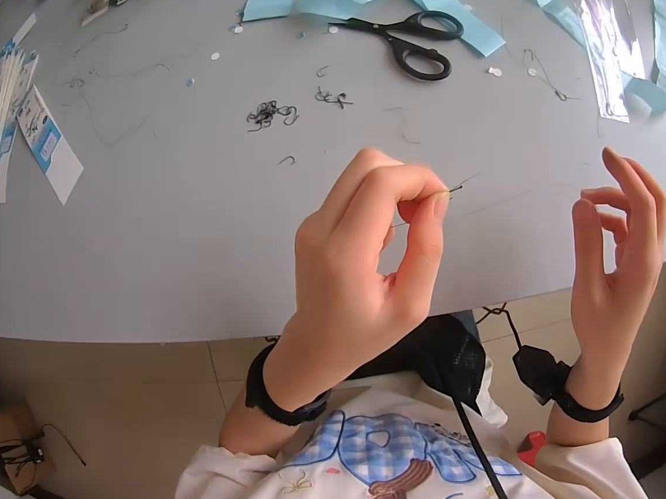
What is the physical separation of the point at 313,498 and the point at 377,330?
0.150 metres

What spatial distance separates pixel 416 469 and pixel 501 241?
19.1 centimetres

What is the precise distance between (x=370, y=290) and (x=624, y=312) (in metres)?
0.152

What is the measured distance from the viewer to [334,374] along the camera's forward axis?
0.194 m

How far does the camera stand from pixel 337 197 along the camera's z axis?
0.146 meters

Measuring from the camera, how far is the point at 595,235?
0.523ft

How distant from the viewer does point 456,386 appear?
0.374 metres

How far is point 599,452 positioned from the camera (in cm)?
21.6

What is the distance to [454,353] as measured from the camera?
398 millimetres

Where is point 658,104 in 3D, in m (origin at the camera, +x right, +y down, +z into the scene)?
(0.329, -0.152, 0.226)

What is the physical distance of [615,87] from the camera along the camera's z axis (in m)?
0.240

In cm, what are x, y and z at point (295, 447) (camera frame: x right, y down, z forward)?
(-3.9, 17.0, 27.2)

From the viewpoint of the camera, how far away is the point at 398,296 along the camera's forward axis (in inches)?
6.06

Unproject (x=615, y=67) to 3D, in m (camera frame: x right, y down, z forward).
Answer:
(0.279, -0.189, 0.240)

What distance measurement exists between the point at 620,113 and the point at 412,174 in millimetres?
278

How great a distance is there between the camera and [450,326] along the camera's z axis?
1.384 feet

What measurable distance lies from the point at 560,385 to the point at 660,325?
1356 mm
